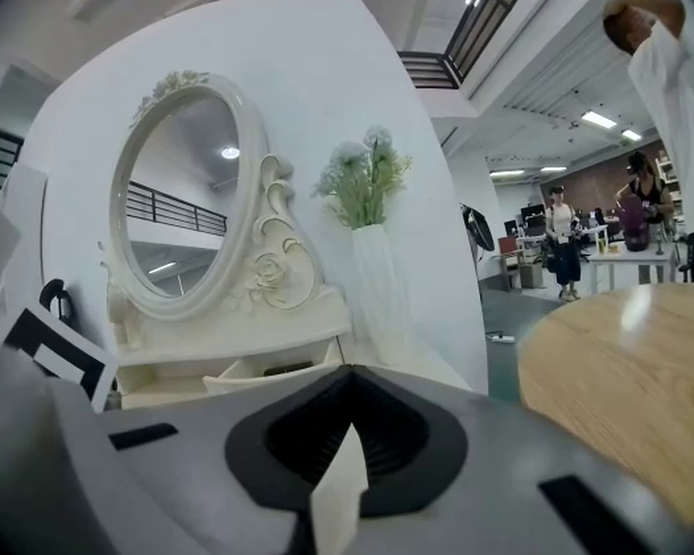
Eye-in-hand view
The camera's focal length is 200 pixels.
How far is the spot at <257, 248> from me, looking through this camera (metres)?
0.373 m
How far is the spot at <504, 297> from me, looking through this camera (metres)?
2.800 m
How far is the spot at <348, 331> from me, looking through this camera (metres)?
0.263 m
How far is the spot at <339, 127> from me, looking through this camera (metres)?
0.396 m
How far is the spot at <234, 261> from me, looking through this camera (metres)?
0.365 m
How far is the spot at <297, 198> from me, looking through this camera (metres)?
0.407 m
